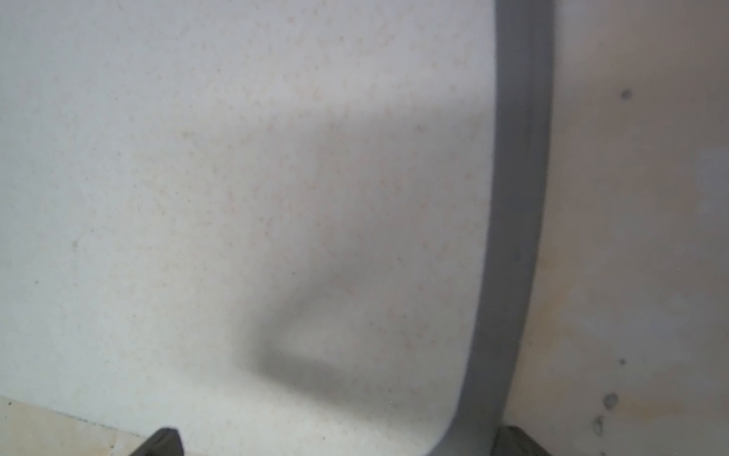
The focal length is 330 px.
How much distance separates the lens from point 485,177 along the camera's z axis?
3.32 inches

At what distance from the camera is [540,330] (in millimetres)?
87

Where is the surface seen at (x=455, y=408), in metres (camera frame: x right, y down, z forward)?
(0.025, 0.047, 0.095)

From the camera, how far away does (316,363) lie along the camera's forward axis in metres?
0.105

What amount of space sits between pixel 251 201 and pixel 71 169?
0.078 metres

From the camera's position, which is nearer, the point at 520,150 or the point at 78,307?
the point at 520,150

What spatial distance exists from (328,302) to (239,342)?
37 mm

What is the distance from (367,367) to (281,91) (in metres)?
0.079

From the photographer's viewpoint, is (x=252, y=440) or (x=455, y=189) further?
(x=252, y=440)

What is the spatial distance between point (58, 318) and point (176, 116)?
4.16 inches

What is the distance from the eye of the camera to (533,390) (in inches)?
3.51

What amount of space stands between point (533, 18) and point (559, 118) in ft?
0.069

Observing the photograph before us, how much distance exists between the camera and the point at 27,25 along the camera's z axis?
11.1cm

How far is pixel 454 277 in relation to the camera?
9.0cm

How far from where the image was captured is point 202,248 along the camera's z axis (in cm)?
10.8

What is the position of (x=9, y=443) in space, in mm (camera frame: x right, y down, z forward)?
(-199, 112, 168)

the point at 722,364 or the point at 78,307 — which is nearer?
the point at 722,364

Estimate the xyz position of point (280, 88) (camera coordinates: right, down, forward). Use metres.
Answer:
(-0.024, -0.036, 0.092)

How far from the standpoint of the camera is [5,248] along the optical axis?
0.441ft

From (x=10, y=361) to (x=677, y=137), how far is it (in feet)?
0.871

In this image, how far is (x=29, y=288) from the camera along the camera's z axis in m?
0.135
